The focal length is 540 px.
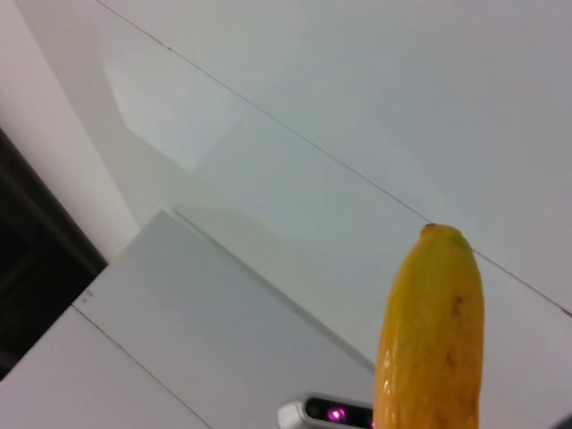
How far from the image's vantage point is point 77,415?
4.294 ft

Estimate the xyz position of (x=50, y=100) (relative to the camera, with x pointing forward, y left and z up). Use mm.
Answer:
(1277, 564, 271)

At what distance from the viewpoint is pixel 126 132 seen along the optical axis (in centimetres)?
110.2

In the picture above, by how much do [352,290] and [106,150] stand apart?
0.706 meters

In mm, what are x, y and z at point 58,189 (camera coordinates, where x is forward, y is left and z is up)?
(2165, 926, 108)

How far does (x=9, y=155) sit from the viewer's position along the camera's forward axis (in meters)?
2.091

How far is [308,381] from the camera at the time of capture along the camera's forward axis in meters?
1.303

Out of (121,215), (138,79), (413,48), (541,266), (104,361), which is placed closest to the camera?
(413,48)

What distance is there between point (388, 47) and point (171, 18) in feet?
1.041

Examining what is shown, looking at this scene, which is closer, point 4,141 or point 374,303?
point 374,303

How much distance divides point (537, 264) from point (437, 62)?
0.248 m

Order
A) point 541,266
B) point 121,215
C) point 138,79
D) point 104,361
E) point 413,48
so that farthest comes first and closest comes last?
point 121,215
point 104,361
point 138,79
point 541,266
point 413,48

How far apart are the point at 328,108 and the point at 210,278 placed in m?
0.866

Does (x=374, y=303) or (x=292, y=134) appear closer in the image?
(x=292, y=134)

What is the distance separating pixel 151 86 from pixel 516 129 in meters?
0.582

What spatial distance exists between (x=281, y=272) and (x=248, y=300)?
0.689ft

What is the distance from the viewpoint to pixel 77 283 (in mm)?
3510

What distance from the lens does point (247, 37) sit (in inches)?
23.49

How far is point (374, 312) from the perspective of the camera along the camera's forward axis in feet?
3.218

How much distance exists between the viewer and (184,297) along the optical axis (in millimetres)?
1371

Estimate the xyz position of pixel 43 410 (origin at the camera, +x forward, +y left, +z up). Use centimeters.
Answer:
(131.6, 59.9, -46.9)

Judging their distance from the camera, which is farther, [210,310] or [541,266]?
[210,310]

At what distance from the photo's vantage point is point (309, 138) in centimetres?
66.7
